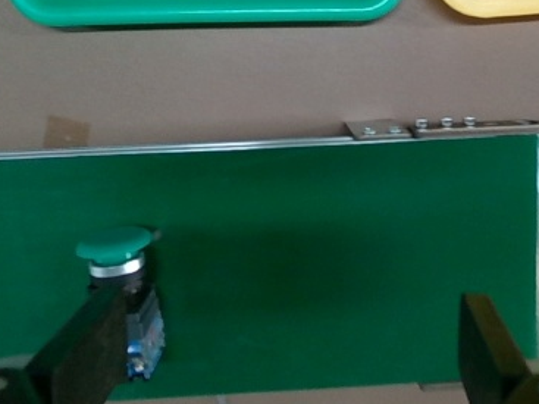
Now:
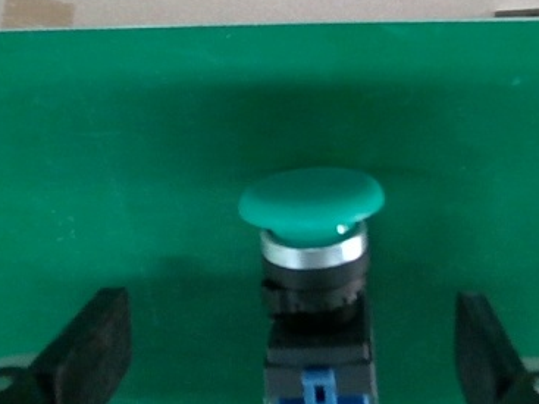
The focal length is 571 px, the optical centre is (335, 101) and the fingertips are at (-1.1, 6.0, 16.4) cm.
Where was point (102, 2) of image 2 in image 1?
[108, 121]
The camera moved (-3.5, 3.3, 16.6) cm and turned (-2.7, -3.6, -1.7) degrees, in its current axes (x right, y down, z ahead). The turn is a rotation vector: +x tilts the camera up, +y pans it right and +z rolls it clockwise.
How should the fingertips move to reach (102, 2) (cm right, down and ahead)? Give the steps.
In image 1: (108, 121)
Lens distortion: small
Corrected for the turn = (108, 121) rotated by (2.7, 3.6, 1.7) degrees = (149, 88)
Shift in y = 88 − 2 = 86 px
Pixels from centre = 88 − 101 = -13 px
Depth = (focal length × move down − pixels from centre × move ahead) / shift = (571 × 3.3 − (-13) × 16.6) / 86 = (1884.3 − (-215.8)) / 86 = 2100.1 / 86 = 24.4 cm
Right of the camera ≈ -10.1 cm
Down from the camera ≈ -4.3 cm
From the fingertips = (right, down, depth) − fingertips = (-10.1, -4.3, 24.4) − (-1.1, 6.0, 16.4) = (-9.0, -10.3, 8.0) cm
Between the fingers? no
